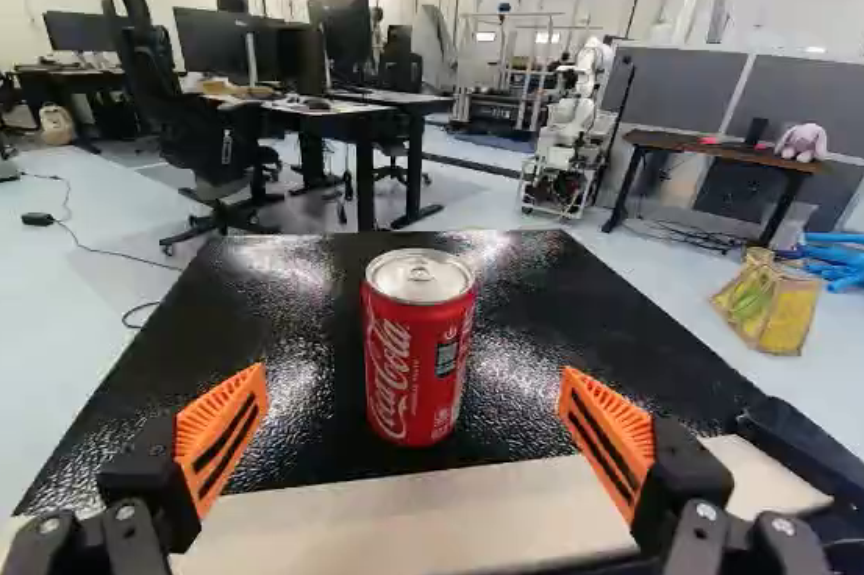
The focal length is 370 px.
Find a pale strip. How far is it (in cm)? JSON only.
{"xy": [366, 539], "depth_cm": 18.1}
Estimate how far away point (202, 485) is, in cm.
12.7
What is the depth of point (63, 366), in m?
1.32
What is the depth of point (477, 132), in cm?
585.3
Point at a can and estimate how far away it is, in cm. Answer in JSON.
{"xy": [417, 360], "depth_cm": 18.5}
